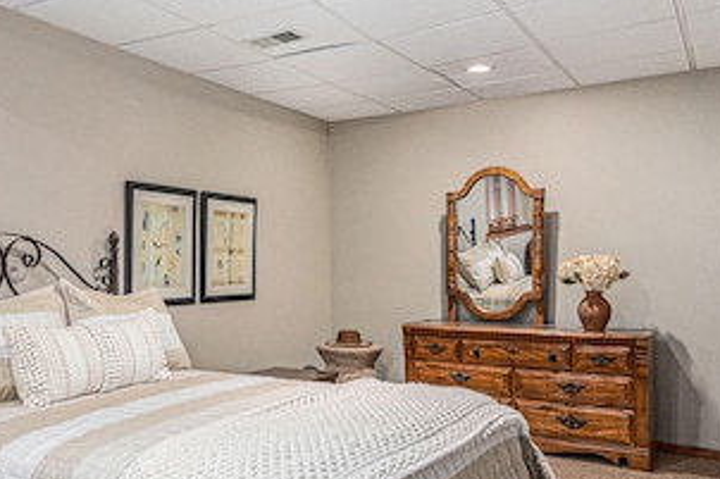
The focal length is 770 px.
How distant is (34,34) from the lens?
12.1 feet

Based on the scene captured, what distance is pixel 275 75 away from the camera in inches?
191

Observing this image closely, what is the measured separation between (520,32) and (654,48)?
93 cm

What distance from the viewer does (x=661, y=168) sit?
533 centimetres

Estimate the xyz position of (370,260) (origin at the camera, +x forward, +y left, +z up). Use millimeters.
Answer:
(6244, -61, -177)

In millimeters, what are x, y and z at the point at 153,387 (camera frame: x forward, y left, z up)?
(3028, 846, -603)

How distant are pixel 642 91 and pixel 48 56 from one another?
3773 mm

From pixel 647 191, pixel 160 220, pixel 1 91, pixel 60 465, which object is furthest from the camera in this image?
pixel 647 191

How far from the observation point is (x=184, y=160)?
4.72 m

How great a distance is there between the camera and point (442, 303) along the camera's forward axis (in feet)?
19.5

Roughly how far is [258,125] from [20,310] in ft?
9.32

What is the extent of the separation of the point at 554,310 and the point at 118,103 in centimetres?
328

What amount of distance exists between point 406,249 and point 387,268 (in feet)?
0.73

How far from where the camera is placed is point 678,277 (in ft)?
17.3

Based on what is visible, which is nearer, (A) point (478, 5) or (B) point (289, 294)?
(A) point (478, 5)

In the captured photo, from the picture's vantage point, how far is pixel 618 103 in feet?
17.9

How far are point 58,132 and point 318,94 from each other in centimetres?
206

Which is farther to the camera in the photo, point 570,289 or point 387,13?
point 570,289

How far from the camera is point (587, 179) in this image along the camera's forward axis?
18.1 feet

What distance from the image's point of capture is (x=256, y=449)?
80.8 inches

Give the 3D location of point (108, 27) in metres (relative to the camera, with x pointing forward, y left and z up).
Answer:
(3.84, 1.30, 1.09)

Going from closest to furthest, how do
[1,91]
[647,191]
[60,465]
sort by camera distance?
[60,465] < [1,91] < [647,191]

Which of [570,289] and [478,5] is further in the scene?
[570,289]
